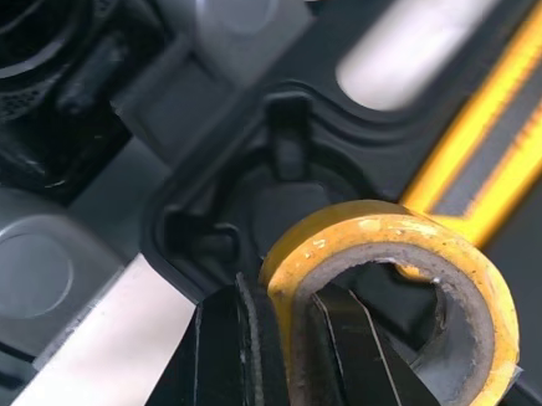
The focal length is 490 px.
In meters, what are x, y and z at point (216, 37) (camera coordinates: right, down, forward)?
(-0.037, -0.111, 0.338)

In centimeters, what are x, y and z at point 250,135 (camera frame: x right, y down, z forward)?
(-0.6, -1.9, 14.7)

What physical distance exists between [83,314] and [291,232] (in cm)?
9.4

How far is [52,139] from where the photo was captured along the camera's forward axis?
28.2 cm

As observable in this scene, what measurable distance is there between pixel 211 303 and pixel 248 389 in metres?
0.023

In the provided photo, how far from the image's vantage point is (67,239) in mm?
292

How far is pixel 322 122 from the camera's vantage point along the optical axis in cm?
14.8

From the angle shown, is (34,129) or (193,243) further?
(34,129)

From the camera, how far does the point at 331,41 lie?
15.0cm

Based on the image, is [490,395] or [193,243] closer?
[490,395]

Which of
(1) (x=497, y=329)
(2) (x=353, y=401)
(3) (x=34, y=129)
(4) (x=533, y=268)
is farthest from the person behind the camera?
(3) (x=34, y=129)

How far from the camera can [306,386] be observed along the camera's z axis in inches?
3.30

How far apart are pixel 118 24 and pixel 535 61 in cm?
22.0

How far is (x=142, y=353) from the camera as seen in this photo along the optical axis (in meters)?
0.144

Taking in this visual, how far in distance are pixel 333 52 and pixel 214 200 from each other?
0.056 metres

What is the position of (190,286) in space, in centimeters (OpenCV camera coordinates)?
(-2.2, 2.3, 13.1)

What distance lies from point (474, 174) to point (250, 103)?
67 millimetres

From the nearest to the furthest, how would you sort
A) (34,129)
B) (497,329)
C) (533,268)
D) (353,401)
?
(353,401) → (497,329) → (533,268) → (34,129)

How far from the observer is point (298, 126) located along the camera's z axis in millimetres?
148

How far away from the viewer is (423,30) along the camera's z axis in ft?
0.560

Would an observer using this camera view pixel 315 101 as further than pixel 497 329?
Yes

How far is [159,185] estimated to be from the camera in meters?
0.138

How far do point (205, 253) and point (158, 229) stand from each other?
15 mm
